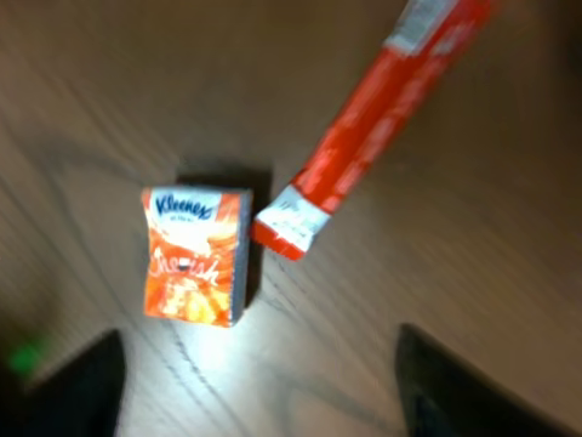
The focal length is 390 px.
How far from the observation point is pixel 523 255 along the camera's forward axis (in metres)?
0.205

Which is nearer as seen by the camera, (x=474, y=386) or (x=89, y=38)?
(x=474, y=386)

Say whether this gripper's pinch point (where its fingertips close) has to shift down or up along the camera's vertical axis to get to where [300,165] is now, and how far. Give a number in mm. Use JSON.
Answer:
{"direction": "up", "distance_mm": 63}

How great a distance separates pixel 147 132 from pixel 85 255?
89mm

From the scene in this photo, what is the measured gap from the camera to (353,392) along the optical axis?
228mm

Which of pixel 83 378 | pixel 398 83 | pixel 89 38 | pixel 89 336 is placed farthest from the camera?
pixel 89 336

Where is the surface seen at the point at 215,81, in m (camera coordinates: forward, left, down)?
(0.212, 0.042, -0.075)

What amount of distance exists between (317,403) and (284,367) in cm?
2.8

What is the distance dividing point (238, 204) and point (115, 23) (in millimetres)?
131

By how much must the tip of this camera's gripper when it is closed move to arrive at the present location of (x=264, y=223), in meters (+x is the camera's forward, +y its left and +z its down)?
(0.114, 0.005, -0.032)

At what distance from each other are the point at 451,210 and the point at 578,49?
3.50 inches

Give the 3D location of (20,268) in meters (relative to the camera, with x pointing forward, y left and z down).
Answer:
(0.248, 0.183, 0.034)

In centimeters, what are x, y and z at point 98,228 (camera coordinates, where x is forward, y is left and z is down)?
(23.5, 12.0, 0.6)

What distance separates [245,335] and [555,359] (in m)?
0.161

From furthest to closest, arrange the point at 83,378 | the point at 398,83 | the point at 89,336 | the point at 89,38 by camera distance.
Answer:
1. the point at 89,336
2. the point at 89,38
3. the point at 398,83
4. the point at 83,378

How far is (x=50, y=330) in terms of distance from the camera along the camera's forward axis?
0.824 feet

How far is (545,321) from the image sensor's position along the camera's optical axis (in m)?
0.208

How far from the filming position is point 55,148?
231mm

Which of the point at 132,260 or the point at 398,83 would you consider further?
the point at 132,260

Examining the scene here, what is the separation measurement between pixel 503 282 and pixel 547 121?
0.079 m

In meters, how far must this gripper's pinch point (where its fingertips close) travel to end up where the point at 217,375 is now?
0.161

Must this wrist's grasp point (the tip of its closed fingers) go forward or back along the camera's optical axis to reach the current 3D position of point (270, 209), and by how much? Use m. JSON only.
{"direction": "forward", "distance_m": 0.114}

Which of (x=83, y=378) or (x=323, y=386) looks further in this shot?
(x=323, y=386)

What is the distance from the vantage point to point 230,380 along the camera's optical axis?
0.237 metres

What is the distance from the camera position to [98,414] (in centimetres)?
7.6

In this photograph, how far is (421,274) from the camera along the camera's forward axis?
8.39 inches

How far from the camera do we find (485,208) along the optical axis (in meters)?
0.204
